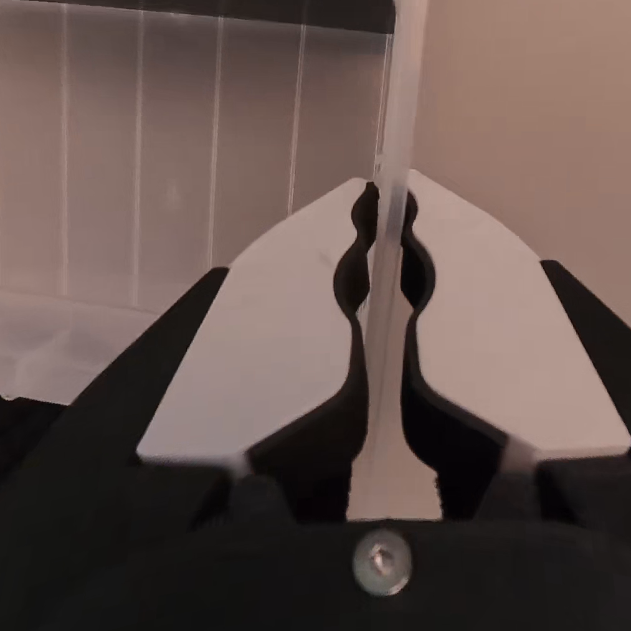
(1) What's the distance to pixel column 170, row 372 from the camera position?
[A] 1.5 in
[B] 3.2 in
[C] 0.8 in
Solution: [B]
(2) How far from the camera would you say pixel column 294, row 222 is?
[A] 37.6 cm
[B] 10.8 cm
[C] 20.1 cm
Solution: [B]
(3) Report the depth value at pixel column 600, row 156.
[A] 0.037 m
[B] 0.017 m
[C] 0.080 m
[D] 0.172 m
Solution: [D]
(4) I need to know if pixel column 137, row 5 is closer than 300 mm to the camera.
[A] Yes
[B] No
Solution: [A]
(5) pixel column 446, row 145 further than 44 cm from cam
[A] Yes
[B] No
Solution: [B]
